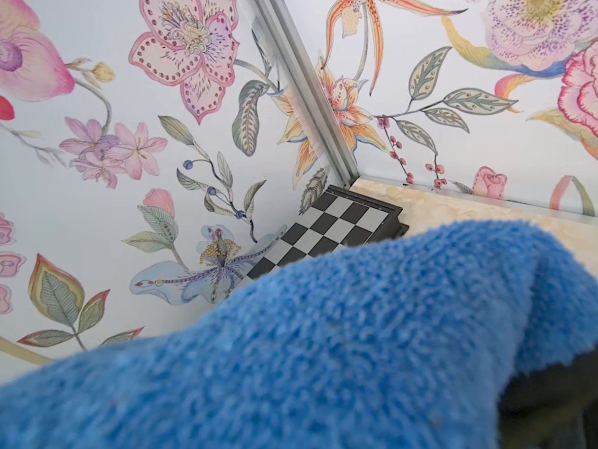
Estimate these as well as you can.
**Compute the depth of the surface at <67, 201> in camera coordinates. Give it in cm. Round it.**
43

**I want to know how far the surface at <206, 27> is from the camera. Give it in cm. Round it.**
47

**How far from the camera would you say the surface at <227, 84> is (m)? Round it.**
0.50

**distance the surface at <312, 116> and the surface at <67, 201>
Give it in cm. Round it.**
34

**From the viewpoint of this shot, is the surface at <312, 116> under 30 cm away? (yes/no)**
no

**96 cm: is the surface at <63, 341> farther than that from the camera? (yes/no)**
no

